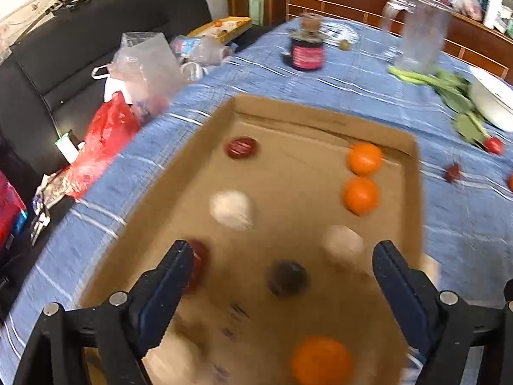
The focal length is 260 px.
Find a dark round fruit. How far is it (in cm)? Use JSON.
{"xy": [288, 278], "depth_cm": 16.5}
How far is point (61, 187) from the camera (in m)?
0.584
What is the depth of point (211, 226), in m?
0.211
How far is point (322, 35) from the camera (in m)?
0.372
